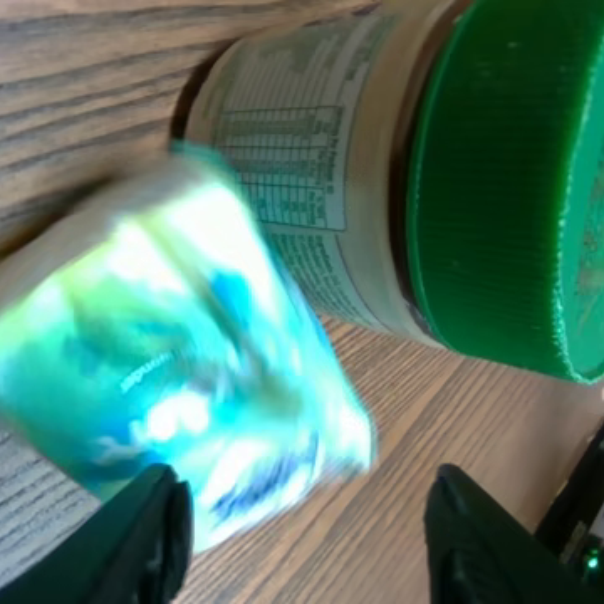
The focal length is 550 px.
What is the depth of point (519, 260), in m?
0.071
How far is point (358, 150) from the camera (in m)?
0.084
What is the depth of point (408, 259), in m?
0.083
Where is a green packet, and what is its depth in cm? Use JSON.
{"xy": [138, 344], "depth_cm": 9.1}
